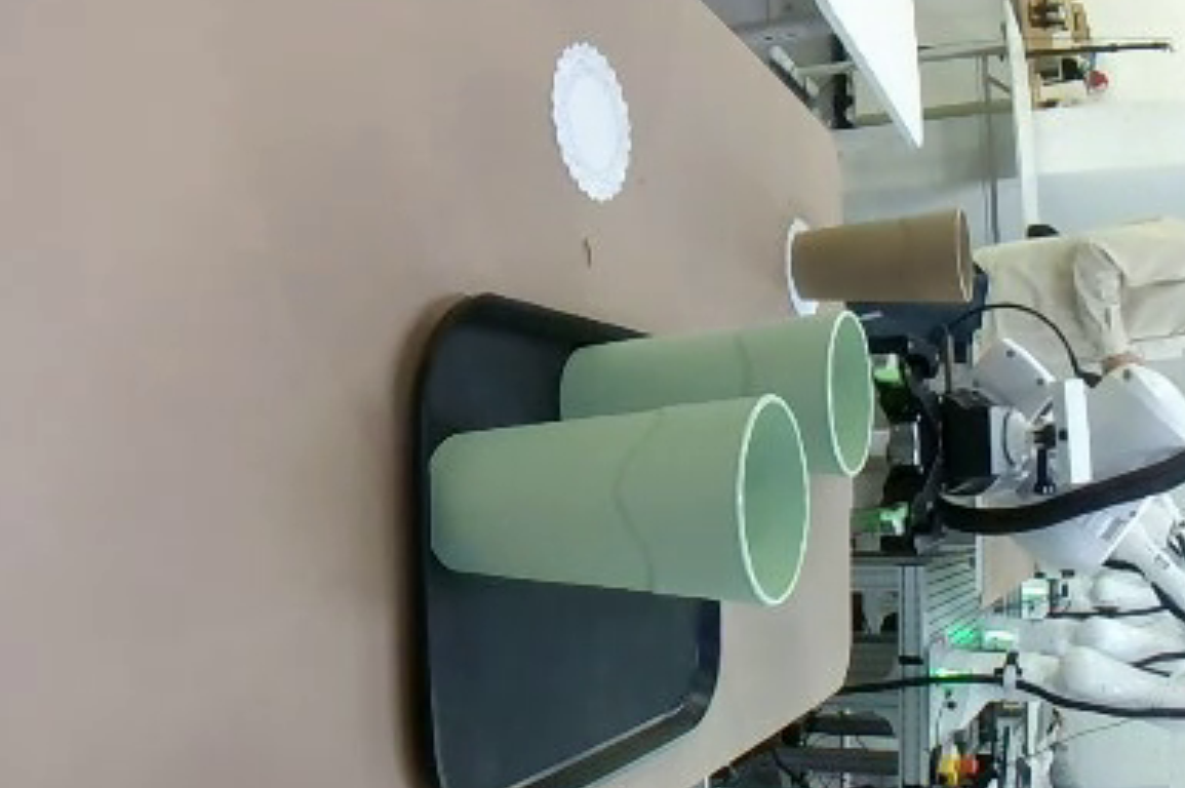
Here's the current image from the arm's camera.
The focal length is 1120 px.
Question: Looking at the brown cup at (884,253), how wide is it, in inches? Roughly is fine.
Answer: roughly 3 inches

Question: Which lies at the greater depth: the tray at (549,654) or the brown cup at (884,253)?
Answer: the brown cup

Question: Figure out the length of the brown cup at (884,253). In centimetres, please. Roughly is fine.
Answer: roughly 17 centimetres

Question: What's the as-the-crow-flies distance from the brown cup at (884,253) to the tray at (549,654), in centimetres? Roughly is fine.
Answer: roughly 54 centimetres

